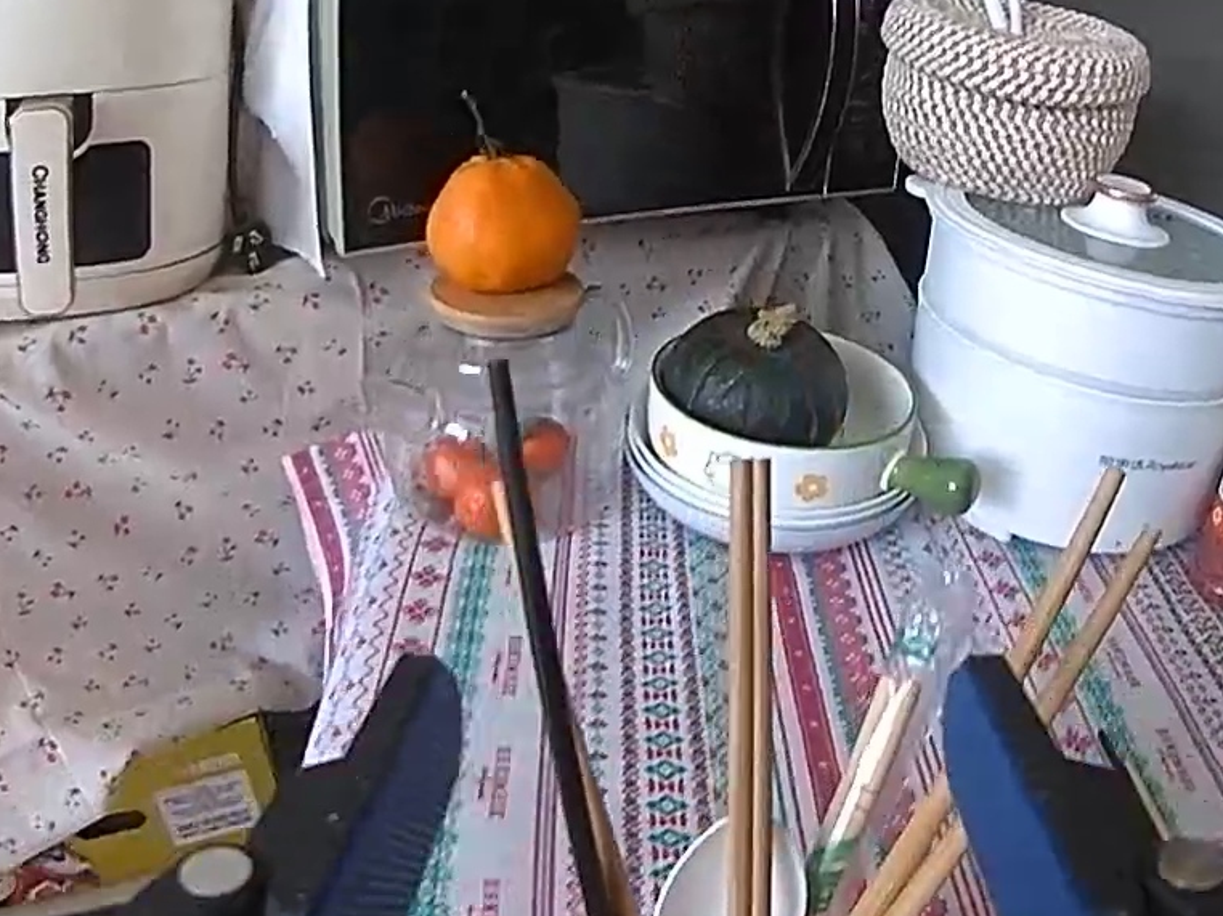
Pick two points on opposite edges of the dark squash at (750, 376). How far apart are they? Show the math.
Actual size ≈ 10.3 cm
Edges: (654, 376), (846, 376)
Apparent size = 846 - 654 = 192 px
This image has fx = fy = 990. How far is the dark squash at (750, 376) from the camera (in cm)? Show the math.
Depth = focal length · actual size / apparent size = 990 · 10.3 / 192 = 53.1 cm
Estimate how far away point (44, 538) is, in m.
0.531
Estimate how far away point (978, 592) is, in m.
0.512
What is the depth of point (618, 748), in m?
0.395
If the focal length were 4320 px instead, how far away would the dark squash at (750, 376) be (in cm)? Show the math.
Depth = focal length · actual size / apparent size = 4320 · 10.3 / 192 = 231.8 cm
